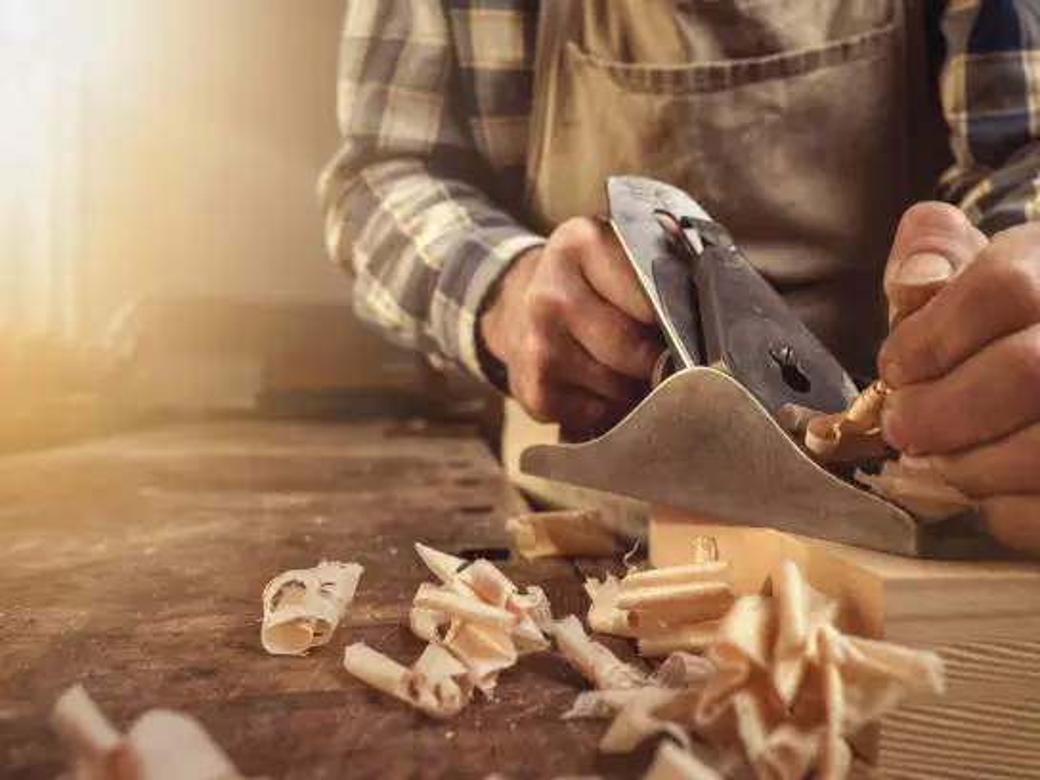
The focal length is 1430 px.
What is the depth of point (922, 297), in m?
0.51
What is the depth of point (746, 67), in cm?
77.8
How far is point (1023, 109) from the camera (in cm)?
75.1
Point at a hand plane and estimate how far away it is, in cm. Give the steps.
Pixel: (731, 398)
Edge pixels: (608, 180), (907, 555)
Apparent size = √((907 − 608)² + (555 − 180)²) = 480 px
Actual size ≈ 20.0 cm
Distance from the camera = focal length × actual size / apparent size = 1430 × 20.0 / 480 = 59.6 cm
